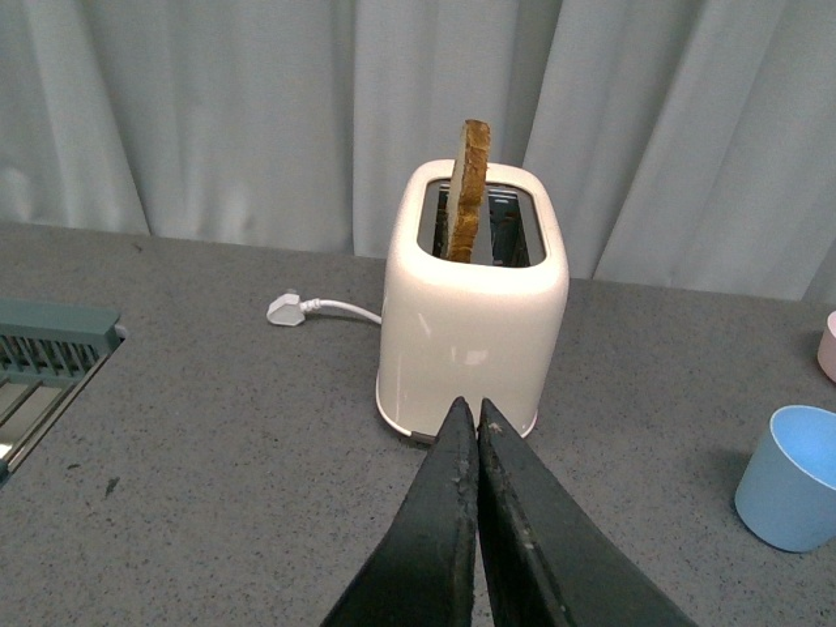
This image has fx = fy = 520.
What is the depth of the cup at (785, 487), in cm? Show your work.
True size ≈ 9.9 cm
Opposite edges: (785, 408), (785, 549)
Size in pixels = 549 − 408 = 141 px
Distance from the camera = focal length × true size ÷ size in pixels = 520 × 9.9 ÷ 141 = 36.5 cm
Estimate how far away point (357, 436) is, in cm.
42.9
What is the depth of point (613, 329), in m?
0.58
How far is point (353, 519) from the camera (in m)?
0.37
